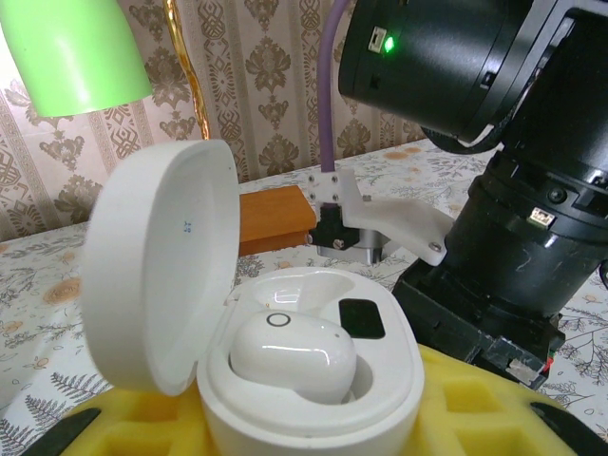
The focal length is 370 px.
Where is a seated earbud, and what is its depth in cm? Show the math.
Location: (302, 353)
Opposite edges: (236, 334), (354, 371)
Size in the image = sqrt((354 - 236)**2 + (371 - 334)**2) = 124 px
Real size ~ 2.0 cm
Distance = focal length * real size / size in the image = 370 * 2.0 / 124 = 6.0 cm
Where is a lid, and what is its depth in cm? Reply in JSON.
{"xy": [150, 347], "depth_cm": 4.7}
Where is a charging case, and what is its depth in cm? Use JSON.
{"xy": [142, 260], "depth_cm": 4.4}
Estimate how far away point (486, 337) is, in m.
0.137
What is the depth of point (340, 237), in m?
0.196
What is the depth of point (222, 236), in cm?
9.0
